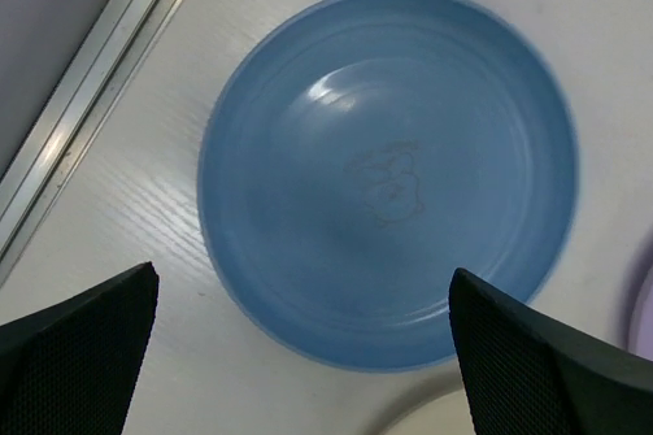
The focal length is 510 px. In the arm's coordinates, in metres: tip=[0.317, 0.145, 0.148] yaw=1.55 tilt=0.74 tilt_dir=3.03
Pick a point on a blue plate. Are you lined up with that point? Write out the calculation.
Blue plate: pixel (387, 172)
Going straight down, the gripper lands at: (290, 211)
Error right in the image ≈ 0.053 m
Error up in the image ≈ 0.022 m
Image right, in the arm's axes = (cos(yaw), sin(yaw)) = (cos(1.55), sin(1.55)) = (0.021, 1.000)
Image up, in the arm's axes = (-sin(yaw), cos(yaw)) = (-1.000, 0.021)
Move = error right × image right + error up × image up = 0.053 × (0.021, 1.000) + 0.022 × (-1.000, 0.021) = (-0.021, 0.053) m
New position = tip + move = (0.317, 0.145) + (-0.021, 0.053) = (0.296, 0.198) m
Length of the move = √((-0.021)² + 0.053²) = 0.057 m
Lined up (within 0.02 m)? 0.057 ≥ 0.02, so no
